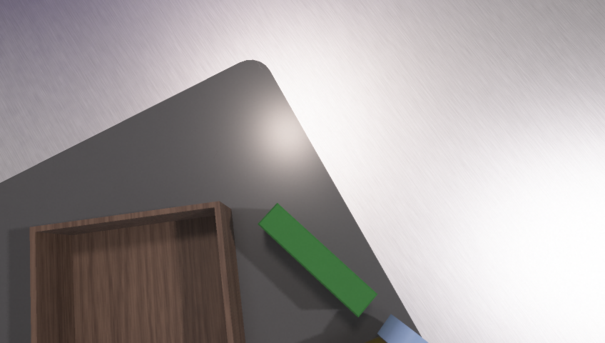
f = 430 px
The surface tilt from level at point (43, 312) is 90°.
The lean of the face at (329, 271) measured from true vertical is 90°.
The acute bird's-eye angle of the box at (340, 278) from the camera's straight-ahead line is 48°.
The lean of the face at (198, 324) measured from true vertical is 90°.
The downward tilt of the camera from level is 79°.
